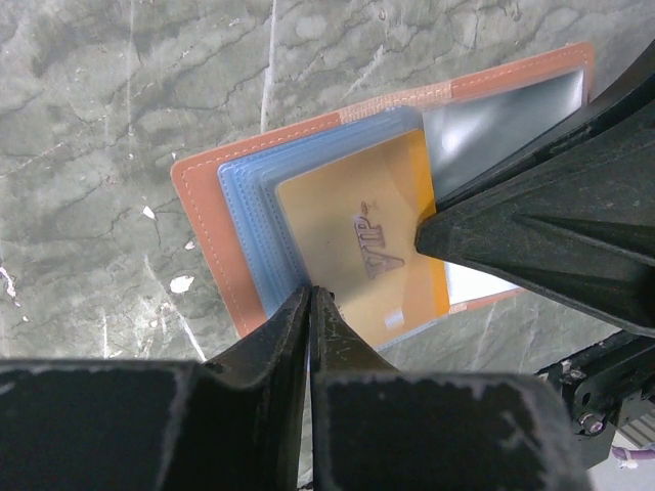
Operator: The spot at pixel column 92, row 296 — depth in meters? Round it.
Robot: 0.14 metres.
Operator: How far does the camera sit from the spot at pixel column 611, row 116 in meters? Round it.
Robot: Looks like 0.12 metres.
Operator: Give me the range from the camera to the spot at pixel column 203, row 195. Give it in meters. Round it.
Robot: It's about 0.14 metres away.
